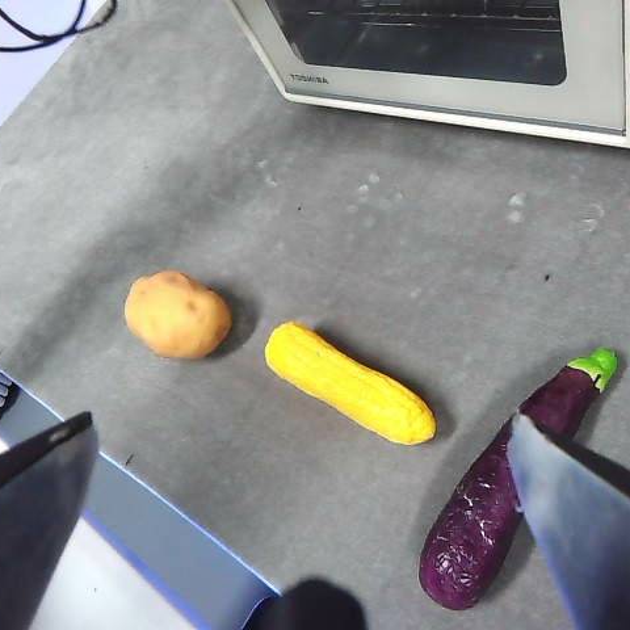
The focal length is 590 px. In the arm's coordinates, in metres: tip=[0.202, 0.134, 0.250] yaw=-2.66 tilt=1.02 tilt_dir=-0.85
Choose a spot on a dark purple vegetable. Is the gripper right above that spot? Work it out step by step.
Dark purple vegetable: at (471, 534)
Going straight down, the gripper lands at: (452, 588)
Gap right in the image ≈ 0.013 m
Gap up in the image ≈ 0.023 m
Image right, in the arm's axes = (cos(yaw), sin(yaw)) = (cos(-2.66), sin(-2.66)) = (-0.886, -0.463)
Image up, in the arm's axes = (-sin(yaw), cos(yaw)) = (0.463, -0.886)
Move = gap right · image right + gap up · image up = 0.013 · (-0.886, -0.463) + 0.023 · (0.463, -0.886) = (-0.001, -0.026) m
Target = tip + move = (0.202, 0.134) + (-0.001, -0.026) = (0.201, 0.108) m
Distance to move = √((-0.001)² + (-0.026)²) = 0.026 m
Lined up (within 0.02 m)? 0.026 ≥ 0.02, so no
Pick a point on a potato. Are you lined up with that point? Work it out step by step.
Potato: at (177, 315)
Going straight down, the gripper lands at: (452, 588)
Gap right in the image ≈ -0.171 m
Gap up in the image ≈ 0.190 m
Image right, in the arm's axes = (cos(yaw), sin(yaw)) = (cos(-2.66), sin(-2.66)) = (-0.886, -0.463)
Image up, in the arm's axes = (-sin(yaw), cos(yaw)) = (0.463, -0.886)
Move = gap right · image right + gap up · image up = -0.171 · (-0.886, -0.463) + 0.190 · (0.463, -0.886) = (0.239, -0.089) m
Target = tip + move = (0.202, 0.134) + (0.239, -0.089) = (0.441, 0.045) m
Distance to move = √(0.239² + (-0.089)²) = 0.255 m
Lined up (within 0.02 m)? 0.255 ≥ 0.02, so no
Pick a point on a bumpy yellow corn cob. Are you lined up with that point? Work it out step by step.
Bumpy yellow corn cob: at (372, 399)
Going straight down, the gripper lands at: (452, 588)
Gap right in the image ≈ -0.034 m
Gap up in the image ≈ 0.106 m
Image right, in the arm's axes = (cos(yaw), sin(yaw)) = (cos(-2.66), sin(-2.66)) = (-0.886, -0.463)
Image up, in the arm's axes = (-sin(yaw), cos(yaw)) = (0.463, -0.886)
Move = gap right · image right + gap up · image up = -0.034 · (-0.886, -0.463) + 0.106 · (0.463, -0.886) = (0.079, -0.078) m
Target = tip + move = (0.202, 0.134) + (0.079, -0.078) = (0.281, 0.056) m
Distance to move = √(0.079² + (-0.078)²) = 0.111 m
Lined up (within 0.02 m)? 0.111 ≥ 0.02, so no
